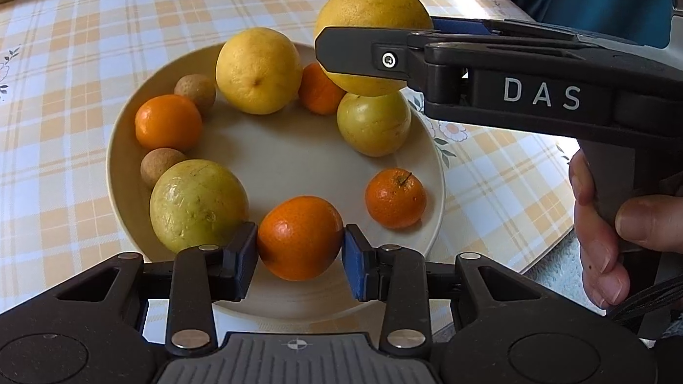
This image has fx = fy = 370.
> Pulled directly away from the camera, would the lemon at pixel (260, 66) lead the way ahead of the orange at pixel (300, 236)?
yes
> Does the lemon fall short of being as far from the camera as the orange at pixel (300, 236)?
no
